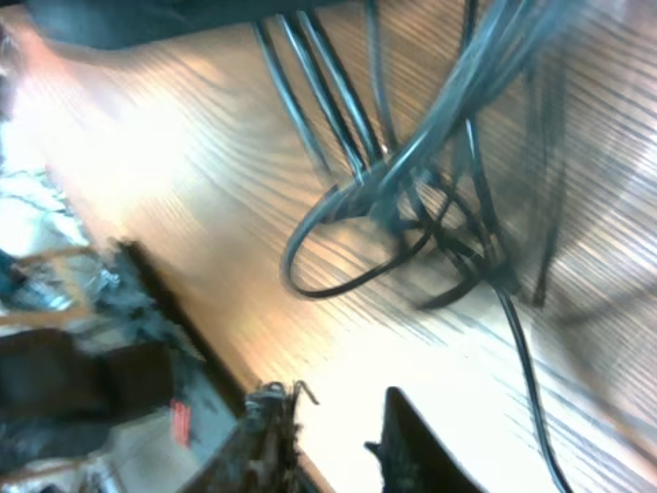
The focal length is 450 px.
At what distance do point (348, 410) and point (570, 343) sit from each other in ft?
0.52

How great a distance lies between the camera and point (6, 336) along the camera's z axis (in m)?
0.30

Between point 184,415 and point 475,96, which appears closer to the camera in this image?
point 475,96

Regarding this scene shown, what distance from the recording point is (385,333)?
290 millimetres

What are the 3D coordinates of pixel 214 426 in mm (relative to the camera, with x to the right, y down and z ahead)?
(-95, 150, 372)

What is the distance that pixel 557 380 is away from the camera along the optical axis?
22.6 centimetres

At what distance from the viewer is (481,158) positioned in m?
0.24

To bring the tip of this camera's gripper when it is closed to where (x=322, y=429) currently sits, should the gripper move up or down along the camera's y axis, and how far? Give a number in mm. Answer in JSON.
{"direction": "down", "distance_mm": 101}

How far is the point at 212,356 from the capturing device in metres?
0.40

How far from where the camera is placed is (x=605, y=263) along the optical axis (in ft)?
0.69

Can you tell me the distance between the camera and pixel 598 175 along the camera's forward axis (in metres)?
0.21

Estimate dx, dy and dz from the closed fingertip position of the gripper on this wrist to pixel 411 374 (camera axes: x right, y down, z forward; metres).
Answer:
(0.049, 0.047, 0.185)

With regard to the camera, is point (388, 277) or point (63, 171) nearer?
point (388, 277)

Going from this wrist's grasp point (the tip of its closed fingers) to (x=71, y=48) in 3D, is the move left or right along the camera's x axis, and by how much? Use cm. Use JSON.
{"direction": "left", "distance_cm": 5.9}

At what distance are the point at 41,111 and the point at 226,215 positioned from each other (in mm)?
402

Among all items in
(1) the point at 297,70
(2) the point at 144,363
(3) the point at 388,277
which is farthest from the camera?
(2) the point at 144,363

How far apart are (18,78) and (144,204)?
366 millimetres

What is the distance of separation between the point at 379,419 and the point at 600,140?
8.38 inches

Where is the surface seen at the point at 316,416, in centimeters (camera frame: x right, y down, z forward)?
(-0.8, 12.7, 33.3)

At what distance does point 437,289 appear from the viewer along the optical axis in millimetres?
265

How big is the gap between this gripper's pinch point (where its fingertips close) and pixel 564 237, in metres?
0.17

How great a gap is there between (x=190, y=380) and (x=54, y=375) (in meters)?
0.11

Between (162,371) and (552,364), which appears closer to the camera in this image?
(552,364)

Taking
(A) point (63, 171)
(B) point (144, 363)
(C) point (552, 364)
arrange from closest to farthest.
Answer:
1. (C) point (552, 364)
2. (B) point (144, 363)
3. (A) point (63, 171)

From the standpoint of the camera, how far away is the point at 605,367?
21.3 cm

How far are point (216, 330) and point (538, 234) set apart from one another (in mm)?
282

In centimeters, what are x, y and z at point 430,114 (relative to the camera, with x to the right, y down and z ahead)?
(6.0, -7.8, 25.9)
